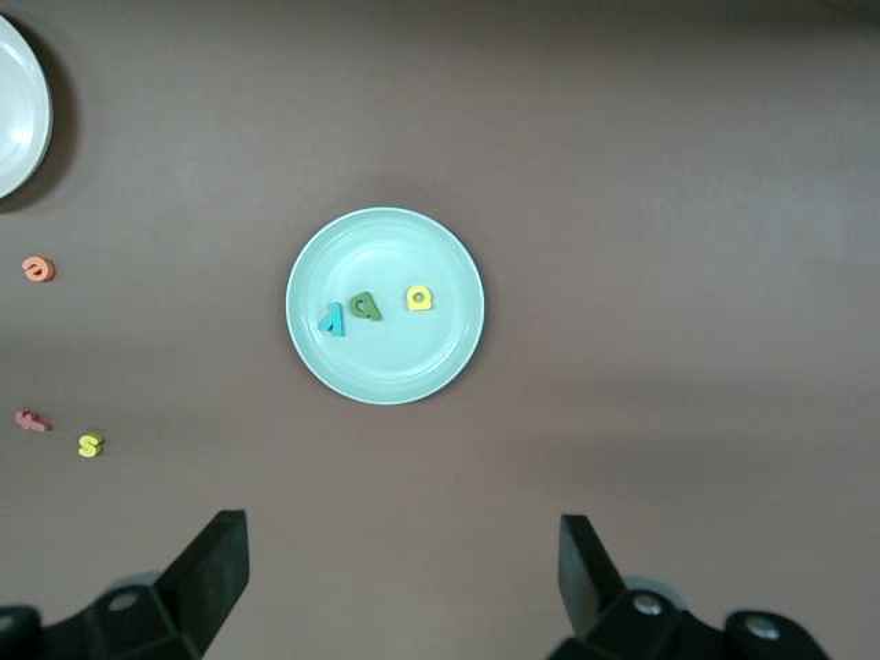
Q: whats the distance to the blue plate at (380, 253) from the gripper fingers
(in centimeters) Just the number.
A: 41.0
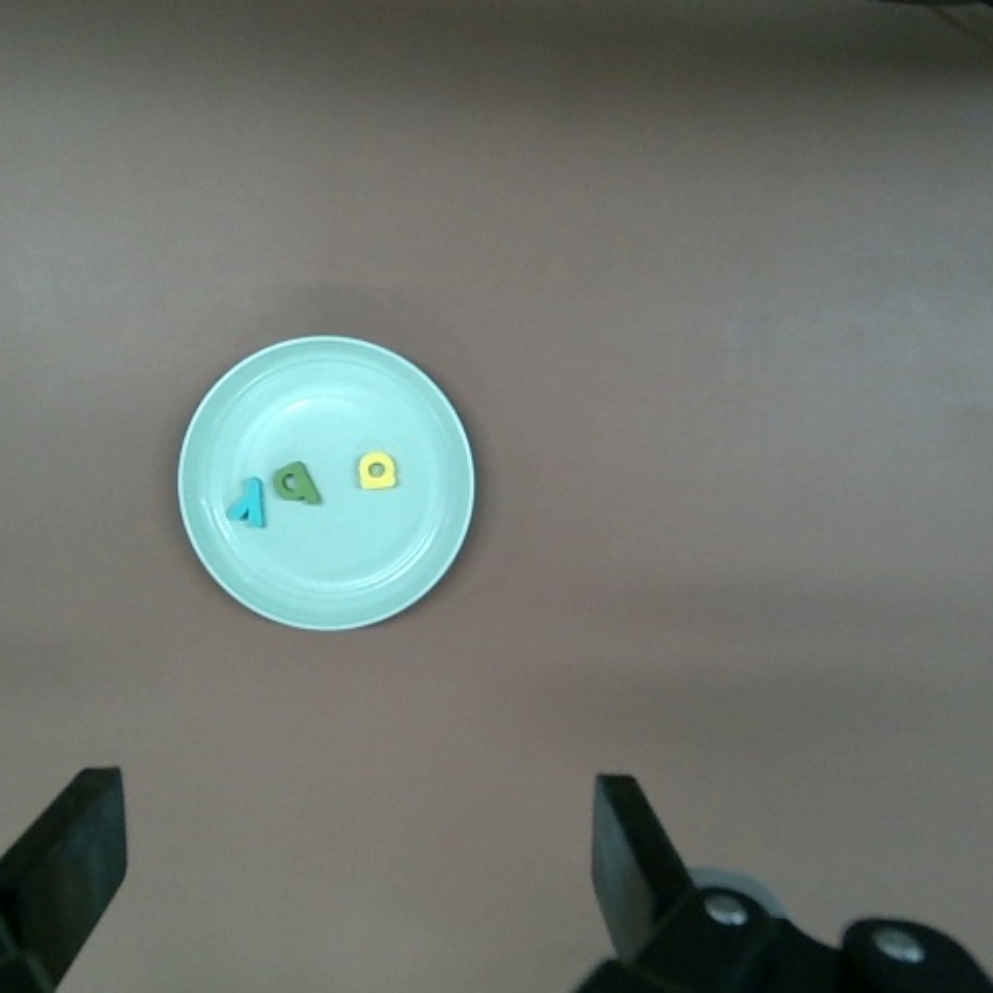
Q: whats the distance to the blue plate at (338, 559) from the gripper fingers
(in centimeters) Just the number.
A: 40.2
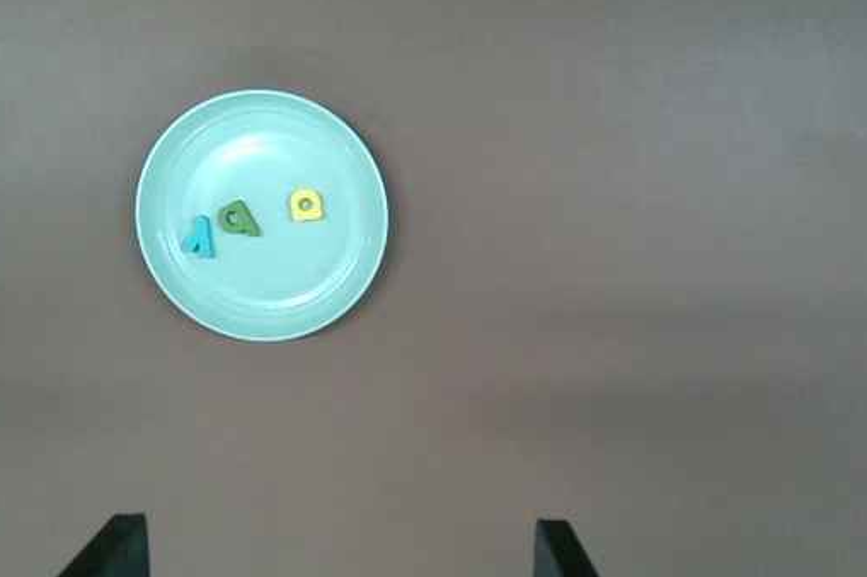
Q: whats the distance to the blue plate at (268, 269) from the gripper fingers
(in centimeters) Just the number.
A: 40.3
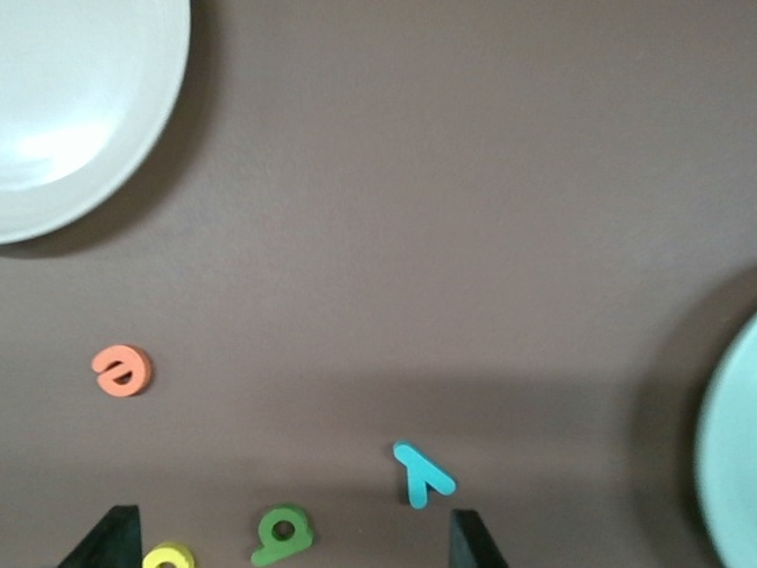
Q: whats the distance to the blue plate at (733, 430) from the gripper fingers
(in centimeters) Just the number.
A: 21.1
